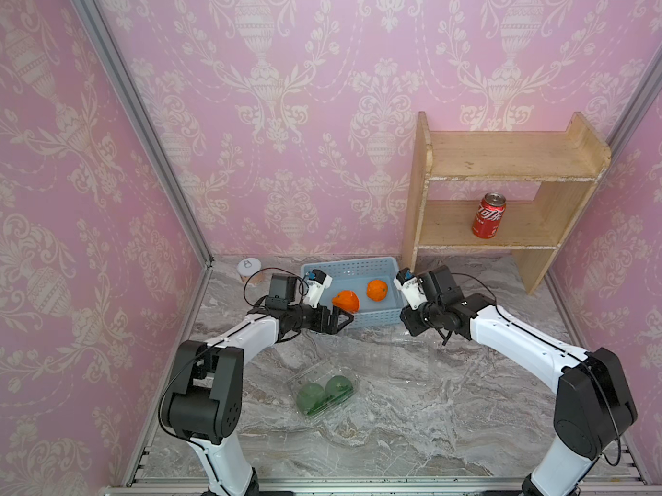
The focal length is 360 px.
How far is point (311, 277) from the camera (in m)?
0.867
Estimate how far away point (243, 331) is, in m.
0.608
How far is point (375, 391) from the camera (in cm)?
92.6
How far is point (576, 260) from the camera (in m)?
1.123
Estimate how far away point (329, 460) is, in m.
0.823
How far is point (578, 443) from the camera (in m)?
0.485
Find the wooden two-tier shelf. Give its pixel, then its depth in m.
(536, 231), 0.998 m
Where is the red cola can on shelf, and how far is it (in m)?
(486, 225), 0.950 m
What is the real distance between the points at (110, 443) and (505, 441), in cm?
90.6
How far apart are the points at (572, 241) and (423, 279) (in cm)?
71.0
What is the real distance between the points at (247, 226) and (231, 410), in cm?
78.4
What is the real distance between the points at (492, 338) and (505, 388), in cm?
41.0
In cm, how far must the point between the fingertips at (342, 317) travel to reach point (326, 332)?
10.0
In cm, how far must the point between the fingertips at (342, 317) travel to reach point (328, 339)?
12.0
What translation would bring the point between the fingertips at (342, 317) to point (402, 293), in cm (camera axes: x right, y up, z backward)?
14.6, 6.4, 11.9
